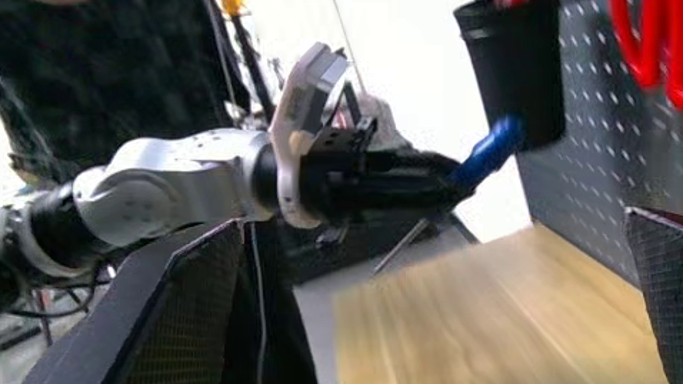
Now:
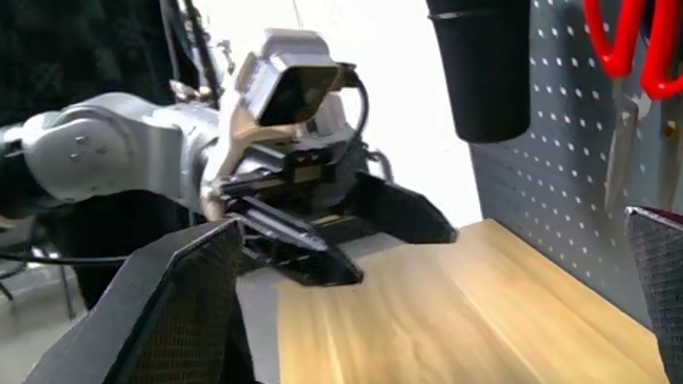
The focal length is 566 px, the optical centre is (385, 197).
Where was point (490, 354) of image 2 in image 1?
[539, 359]
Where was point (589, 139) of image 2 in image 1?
[628, 143]
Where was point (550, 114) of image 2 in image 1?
[589, 120]
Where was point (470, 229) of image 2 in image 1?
[519, 234]
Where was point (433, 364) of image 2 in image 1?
[483, 370]
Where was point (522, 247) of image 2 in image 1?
[570, 250]
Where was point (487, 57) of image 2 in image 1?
[520, 70]
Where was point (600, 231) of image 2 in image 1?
hidden
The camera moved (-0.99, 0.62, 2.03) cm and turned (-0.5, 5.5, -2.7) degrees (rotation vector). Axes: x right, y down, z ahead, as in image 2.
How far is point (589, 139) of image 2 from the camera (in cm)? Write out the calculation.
Same point in image 1: (628, 143)
Lens distortion: small
Without the rotation = (628, 143) rotated by (0.5, -5.5, 2.7) degrees = (568, 150)
Shift in x = 568 - 589 = -21 px
Pixels from centre = 568 - 385 = 183 px
Depth = (focal length × move right - pixels from centre × move ahead) / shift = (566 × (-0.99) - 183 × 2.03) / (-21) = (-560.34 - 371.49) / (-21) = -931.83 / (-21) = 44.4 cm
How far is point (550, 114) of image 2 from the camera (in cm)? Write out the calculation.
Same point in image 1: (589, 120)
Lens distortion: small
Without the rotation = (589, 120) rotated by (0.5, -5.5, 2.7) degrees = (533, 125)
Shift in x = 533 - 550 = -17 px
Pixels from centre = 533 - 385 = 148 px
Depth = (focal length × move right - pixels from centre × move ahead) / shift = (566 × (-0.99) - 148 × 2.03) / (-17) = (-560.34 - 300.44) / (-17) = -860.78 / (-17) = 50.6 cm
